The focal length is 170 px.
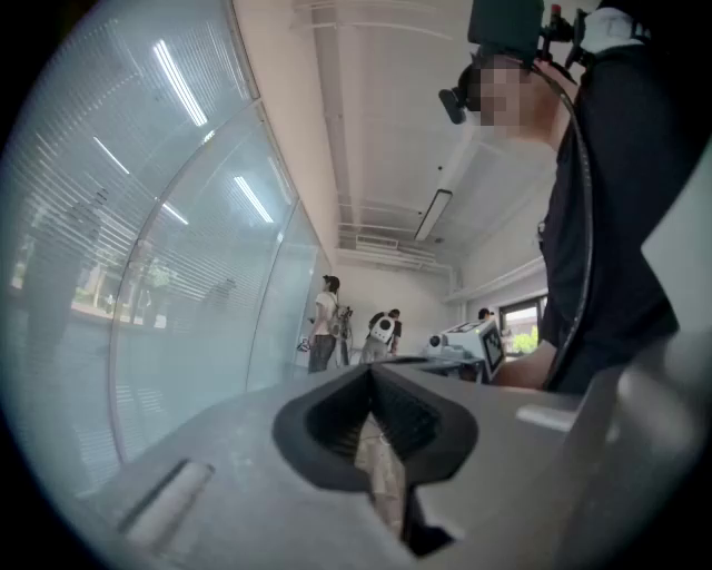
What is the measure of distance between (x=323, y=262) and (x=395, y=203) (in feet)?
5.496

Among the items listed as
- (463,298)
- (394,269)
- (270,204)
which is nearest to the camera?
(270,204)

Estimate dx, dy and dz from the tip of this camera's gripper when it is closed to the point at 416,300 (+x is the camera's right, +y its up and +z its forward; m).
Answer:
(1.225, -0.342, 3.449)

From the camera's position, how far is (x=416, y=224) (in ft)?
10.549

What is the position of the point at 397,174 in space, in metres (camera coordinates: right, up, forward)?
(0.568, 1.644, 2.270)

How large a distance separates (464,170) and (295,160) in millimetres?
2031

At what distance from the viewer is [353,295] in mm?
3603

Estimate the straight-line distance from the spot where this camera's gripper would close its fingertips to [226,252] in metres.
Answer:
1.198

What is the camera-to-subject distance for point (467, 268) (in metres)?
3.334

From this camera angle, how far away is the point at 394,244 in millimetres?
3327

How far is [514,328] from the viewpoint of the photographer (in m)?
2.111

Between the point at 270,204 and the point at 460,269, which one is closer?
the point at 270,204

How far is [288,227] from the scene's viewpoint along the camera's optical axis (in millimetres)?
1618

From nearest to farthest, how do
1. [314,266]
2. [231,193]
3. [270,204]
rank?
[231,193]
[270,204]
[314,266]

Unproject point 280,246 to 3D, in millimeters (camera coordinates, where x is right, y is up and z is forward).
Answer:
(-781, 349, 1542)

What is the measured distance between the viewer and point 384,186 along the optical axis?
2.536 m

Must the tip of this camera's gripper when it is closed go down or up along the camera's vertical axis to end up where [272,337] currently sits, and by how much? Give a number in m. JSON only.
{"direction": "down", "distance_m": 0.516}

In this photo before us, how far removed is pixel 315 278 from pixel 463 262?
325.7cm

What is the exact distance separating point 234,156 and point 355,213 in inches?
104.54

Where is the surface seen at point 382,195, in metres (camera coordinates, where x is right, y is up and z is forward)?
(0.380, 1.513, 2.724)

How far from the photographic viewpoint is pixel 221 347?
0.905 meters

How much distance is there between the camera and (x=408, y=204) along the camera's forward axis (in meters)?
2.787

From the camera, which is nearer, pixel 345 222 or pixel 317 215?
pixel 317 215

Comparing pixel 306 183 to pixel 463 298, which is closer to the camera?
pixel 306 183

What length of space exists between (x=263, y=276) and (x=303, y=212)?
96.0 cm

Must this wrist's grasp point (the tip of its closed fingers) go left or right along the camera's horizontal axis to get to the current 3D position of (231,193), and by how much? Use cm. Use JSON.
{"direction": "left", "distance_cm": 81.7}

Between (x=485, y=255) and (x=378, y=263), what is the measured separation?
7.389ft
